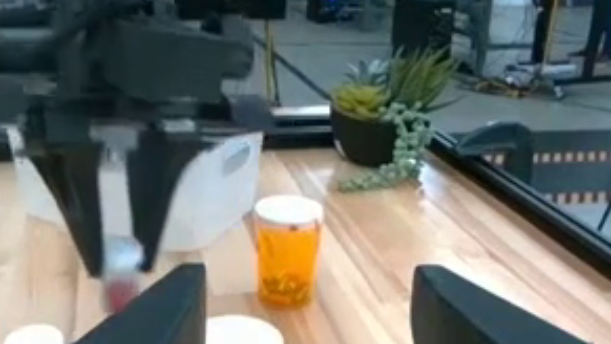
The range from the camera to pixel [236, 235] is 21.9 inches.
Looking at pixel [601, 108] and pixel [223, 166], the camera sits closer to pixel [223, 166].
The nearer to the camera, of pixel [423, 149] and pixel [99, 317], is pixel [99, 317].
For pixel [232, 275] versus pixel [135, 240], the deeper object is pixel [232, 275].
